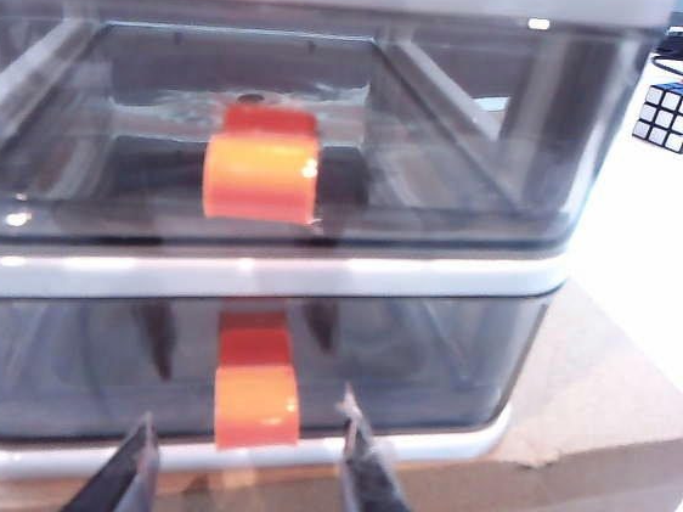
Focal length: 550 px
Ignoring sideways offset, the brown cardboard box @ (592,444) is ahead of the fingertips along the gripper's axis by 0.033m.
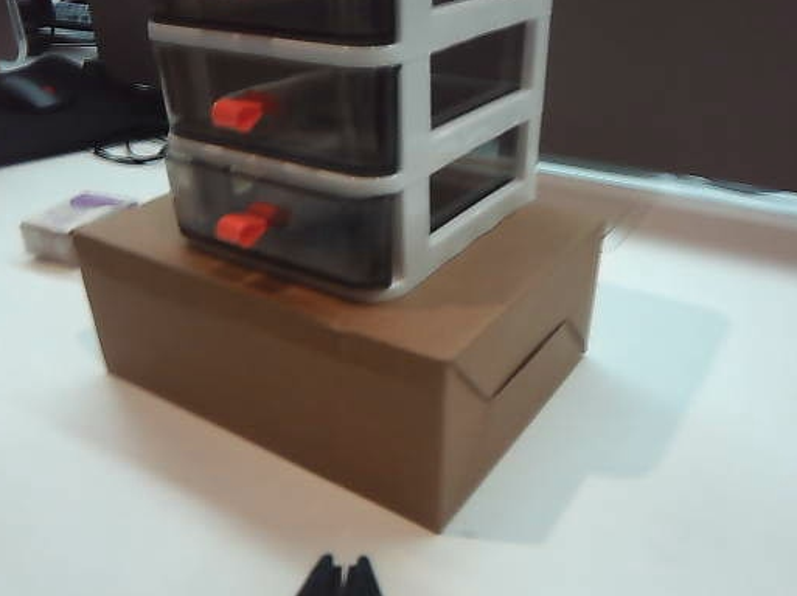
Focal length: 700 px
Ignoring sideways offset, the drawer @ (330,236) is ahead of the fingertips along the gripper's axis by 0.206m.
